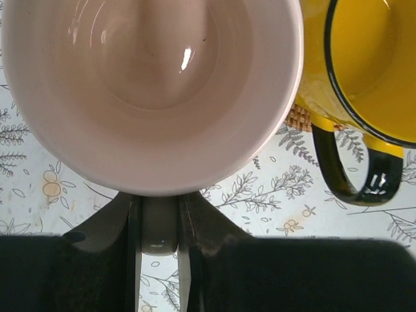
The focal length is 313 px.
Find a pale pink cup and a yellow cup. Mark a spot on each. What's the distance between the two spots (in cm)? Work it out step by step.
Pale pink cup: at (150, 61), depth ≈ 12.4 cm
Yellow cup: at (374, 37), depth ≈ 18.4 cm
Gap in the image plane ≈ 13.3 cm
Depth gap = 18.4 - 12.4 = 6.0 cm
Total distance = √(gap in the image plane² + depth gap²) = √(13.3² + 6.0²) = 14.6 cm
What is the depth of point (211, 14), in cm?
11.9
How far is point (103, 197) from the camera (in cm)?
22.3
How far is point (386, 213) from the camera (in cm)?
22.6
